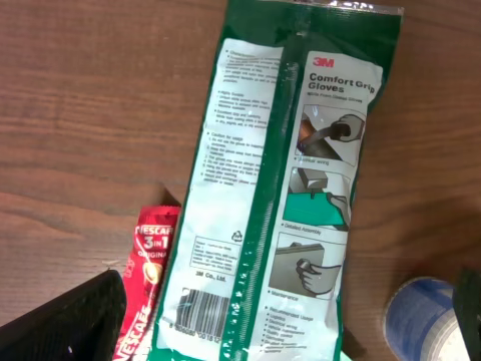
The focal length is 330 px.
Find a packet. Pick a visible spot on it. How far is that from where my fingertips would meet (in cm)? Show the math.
Where the fingertips would meet: pixel (282, 298), depth ~ 9.5 cm
Packet: pixel (250, 305), depth ~ 22.7 cm
Forward = object depth - fingertip depth = 22.7 - 9.5 = 13.2 cm
Right of the fingertips ~ -2.3 cm
Down from the fingertips ~ 5.3 cm
Total distance = sqrt(forward**2 + right**2 + down**2) = sqrt(13.2**2 + (-2.3)**2 + 5.3**2) = 14.4 cm
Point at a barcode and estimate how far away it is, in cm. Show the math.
Position in the image: (202, 307)
Edges: (177, 307), (224, 317)
Size in pixels = sqrt((224 - 177)**2 + (317 - 307)**2) = 48 px
Real size ~ 3.5 cm
Depth = focal length * real size / size in pixels = 330 * 3.5 / 48 = 24.1 cm
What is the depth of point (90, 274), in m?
0.25
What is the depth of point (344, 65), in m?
0.25
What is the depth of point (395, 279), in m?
0.27
